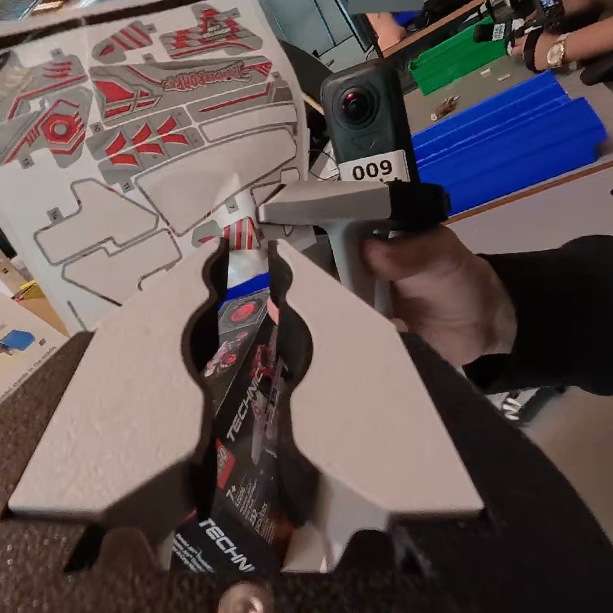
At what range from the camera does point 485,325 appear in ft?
0.87

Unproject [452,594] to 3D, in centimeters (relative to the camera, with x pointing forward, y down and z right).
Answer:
(5.5, 3.2, 1.6)

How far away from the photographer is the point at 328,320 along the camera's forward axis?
0.334ft

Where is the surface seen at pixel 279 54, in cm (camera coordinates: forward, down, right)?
(16.9, -9.4, -1.2)

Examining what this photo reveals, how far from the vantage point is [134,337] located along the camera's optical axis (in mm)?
91

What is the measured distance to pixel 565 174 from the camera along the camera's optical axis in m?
0.74

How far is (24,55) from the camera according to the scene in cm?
12.5

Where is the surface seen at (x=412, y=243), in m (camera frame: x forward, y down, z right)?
(0.221, -0.030, 0.046)

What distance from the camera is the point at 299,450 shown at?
73 mm

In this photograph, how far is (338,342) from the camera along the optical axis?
96 millimetres

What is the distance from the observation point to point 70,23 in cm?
13.4

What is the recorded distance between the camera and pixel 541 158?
731mm
